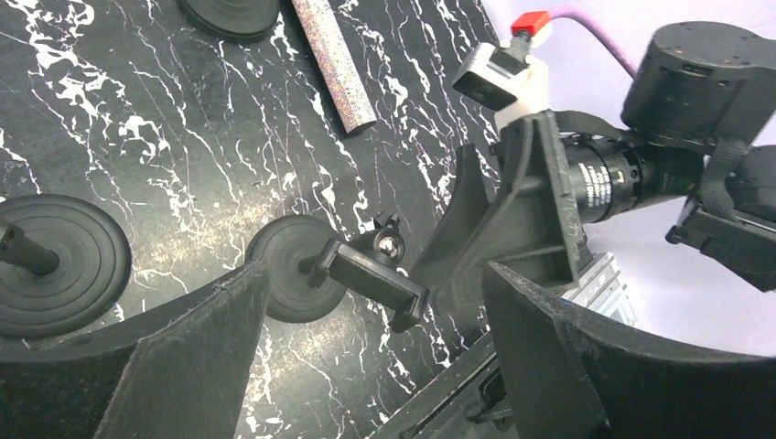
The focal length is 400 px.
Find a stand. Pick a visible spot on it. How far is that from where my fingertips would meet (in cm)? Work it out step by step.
Where the fingertips would meet: pixel (374, 270), depth ≈ 14.9 cm
Stand: pixel (66, 256), depth ≈ 31.3 cm
Ahead = object depth - fingertip depth = 31.3 - 14.9 = 16.4 cm
Right of the fingertips ≈ -24.9 cm
Down from the fingertips ≈ 0.9 cm
Distance = √(ahead² + right² + down²) = √(16.4² + (-24.9)² + 0.9²) = 29.8 cm
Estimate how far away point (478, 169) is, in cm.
31.1
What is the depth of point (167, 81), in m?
0.39
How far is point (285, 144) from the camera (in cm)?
43.8
